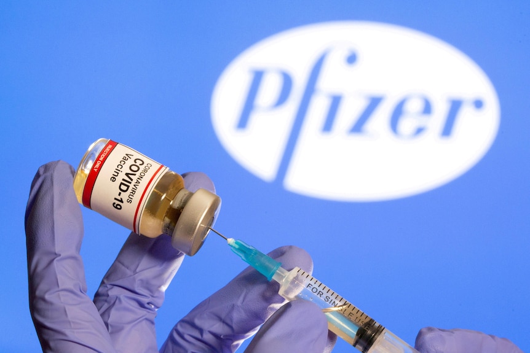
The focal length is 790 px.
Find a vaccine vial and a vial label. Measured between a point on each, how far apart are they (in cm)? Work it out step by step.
Vaccine vial: pixel (144, 195), depth ≈ 20.5 cm
Vial label: pixel (122, 184), depth ≈ 20.6 cm
Gap across the image ≈ 0.7 cm
Depth gap = 20.6 - 20.5 = 0.1 cm
Total distance = √(gap across the image² + depth gap²) = √(0.7² + 0.1²) = 0.7 cm
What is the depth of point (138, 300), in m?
0.239
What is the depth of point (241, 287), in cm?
23.3
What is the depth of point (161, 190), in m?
0.210
